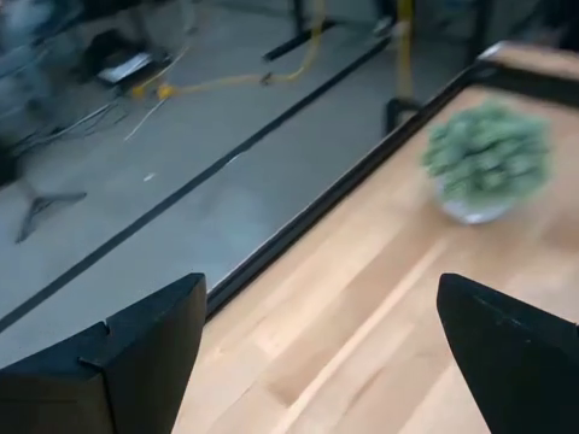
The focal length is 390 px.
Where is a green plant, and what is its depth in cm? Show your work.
Location: (486, 158)
Endpoints: (434, 184), (547, 134)
Size in pixels = sqrt((547 - 434)^2 + (184 - 134)^2) = 124 px
Physical size: about 13.7 cm
Depth = focal length * physical size / size in pixels = 390 * 13.7 / 124 = 43.1 cm
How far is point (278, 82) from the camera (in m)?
2.667
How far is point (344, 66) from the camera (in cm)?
267.6
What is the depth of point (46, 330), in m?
1.551
